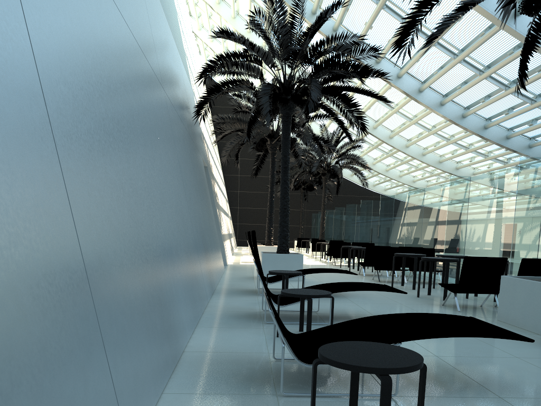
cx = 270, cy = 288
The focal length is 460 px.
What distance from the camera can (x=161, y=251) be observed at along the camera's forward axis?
422 centimetres

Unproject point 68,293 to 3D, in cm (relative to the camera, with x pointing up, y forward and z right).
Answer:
(-2, 194, -85)

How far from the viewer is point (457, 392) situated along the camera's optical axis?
345cm

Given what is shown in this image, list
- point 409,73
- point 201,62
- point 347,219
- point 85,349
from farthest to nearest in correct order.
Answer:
point 201,62
point 347,219
point 409,73
point 85,349

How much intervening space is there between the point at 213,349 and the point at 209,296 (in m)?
3.29

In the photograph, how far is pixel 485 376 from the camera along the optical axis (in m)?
3.89

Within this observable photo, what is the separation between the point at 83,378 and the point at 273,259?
926 centimetres

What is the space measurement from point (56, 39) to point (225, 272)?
10.5m

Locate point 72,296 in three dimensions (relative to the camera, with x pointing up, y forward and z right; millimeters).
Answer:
(-34, 1971, -849)

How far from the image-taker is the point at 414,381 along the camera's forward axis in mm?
3683

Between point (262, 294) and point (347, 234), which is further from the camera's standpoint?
point (347, 234)

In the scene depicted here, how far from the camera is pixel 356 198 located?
36.1 m

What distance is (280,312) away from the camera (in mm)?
6701

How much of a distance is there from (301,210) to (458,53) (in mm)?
18936

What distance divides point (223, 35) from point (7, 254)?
30.8ft

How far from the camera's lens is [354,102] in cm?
1086

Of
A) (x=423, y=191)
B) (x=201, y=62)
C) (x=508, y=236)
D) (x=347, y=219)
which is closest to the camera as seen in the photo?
(x=508, y=236)

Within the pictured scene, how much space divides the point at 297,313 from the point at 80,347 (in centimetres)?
481

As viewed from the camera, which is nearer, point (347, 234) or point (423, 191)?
point (423, 191)

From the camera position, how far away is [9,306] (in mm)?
1460

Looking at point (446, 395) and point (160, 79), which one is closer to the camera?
point (446, 395)

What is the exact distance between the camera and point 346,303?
25.6 ft

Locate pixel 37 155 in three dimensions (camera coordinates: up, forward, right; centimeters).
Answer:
(55, 189, -96)
